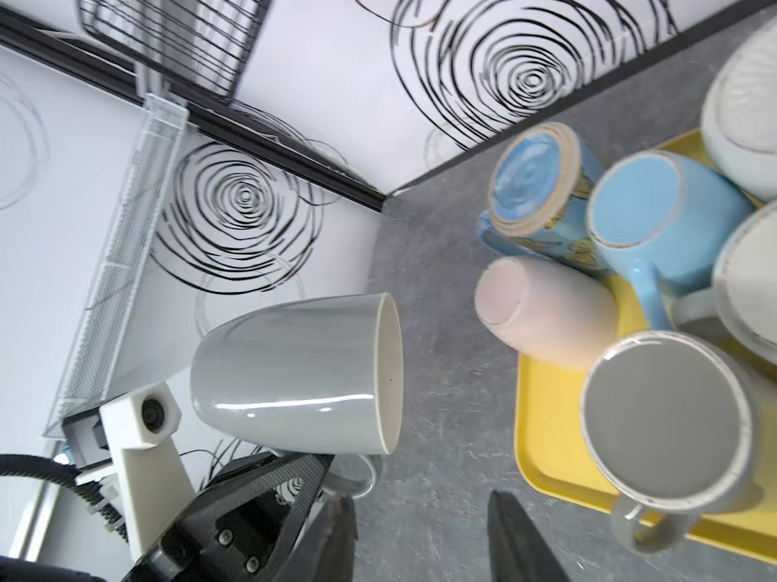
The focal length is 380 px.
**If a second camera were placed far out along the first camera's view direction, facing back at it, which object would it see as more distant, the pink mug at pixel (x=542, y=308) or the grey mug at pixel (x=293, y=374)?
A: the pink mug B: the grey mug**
B

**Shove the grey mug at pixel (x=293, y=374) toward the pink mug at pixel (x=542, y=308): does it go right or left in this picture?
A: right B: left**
A

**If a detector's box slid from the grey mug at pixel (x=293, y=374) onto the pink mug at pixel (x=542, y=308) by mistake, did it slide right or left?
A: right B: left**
A

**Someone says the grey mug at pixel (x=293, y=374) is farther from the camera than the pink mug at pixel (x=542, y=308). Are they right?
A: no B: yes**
A

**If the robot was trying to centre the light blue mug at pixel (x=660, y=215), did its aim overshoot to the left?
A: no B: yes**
B

